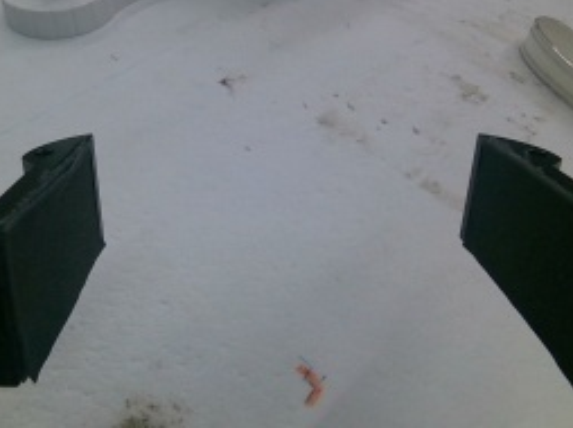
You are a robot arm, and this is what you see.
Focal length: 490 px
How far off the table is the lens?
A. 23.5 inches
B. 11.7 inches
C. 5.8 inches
C
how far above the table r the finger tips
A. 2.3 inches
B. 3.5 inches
A
